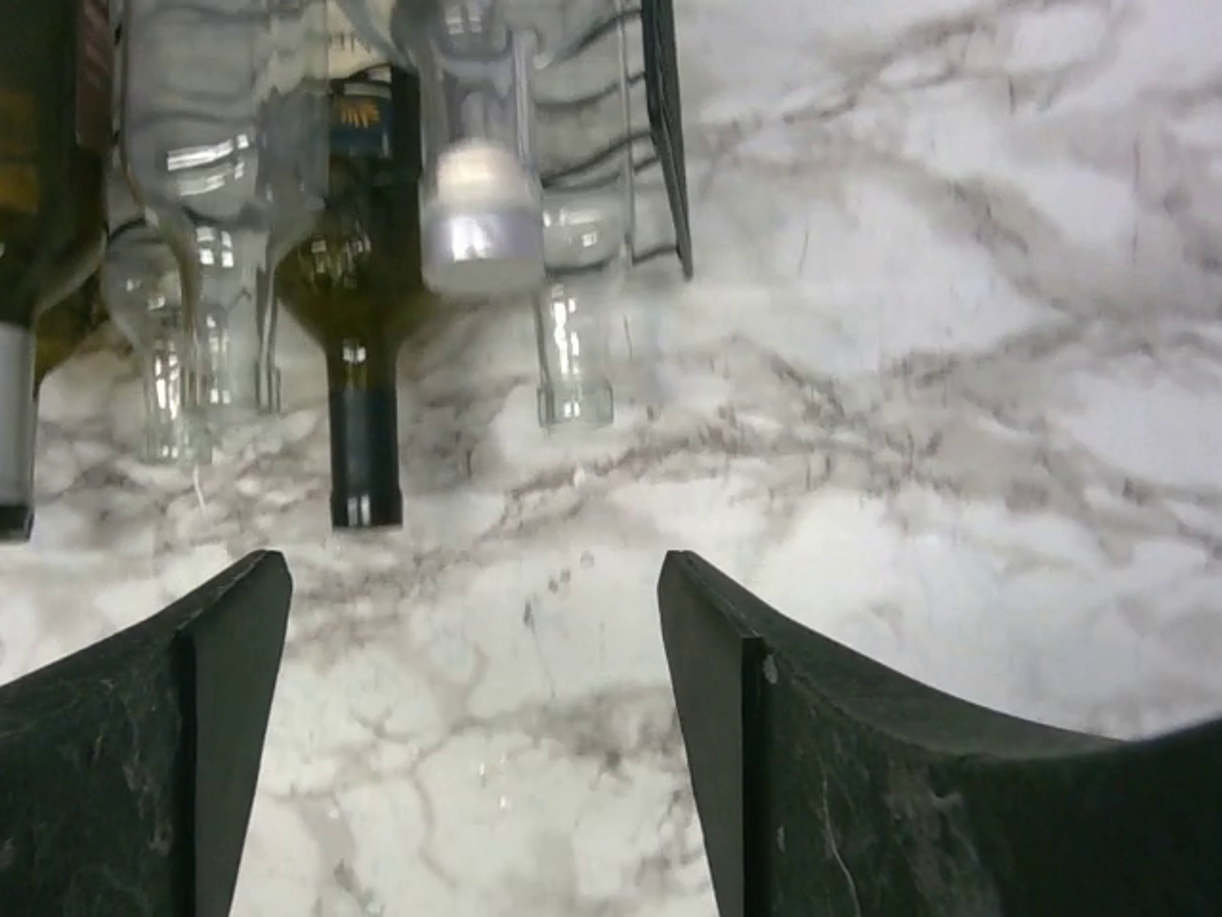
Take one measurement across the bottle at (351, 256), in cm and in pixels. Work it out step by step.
Physical size: about 17.6 cm
Edge pixels: (336, 78), (375, 526)
Size in pixels = sqrt((375 - 336)^2 + (526 - 78)^2) = 450 px
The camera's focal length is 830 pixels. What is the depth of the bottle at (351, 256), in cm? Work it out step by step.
Distance = focal length * physical size / size in pixels = 830 * 17.6 / 450 = 32.5 cm
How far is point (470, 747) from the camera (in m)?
0.371
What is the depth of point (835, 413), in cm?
34.7
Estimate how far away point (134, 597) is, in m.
0.419
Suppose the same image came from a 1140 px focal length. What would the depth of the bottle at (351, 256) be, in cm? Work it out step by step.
Distance = focal length * physical size / size in pixels = 1140 * 17.6 / 450 = 44.6 cm
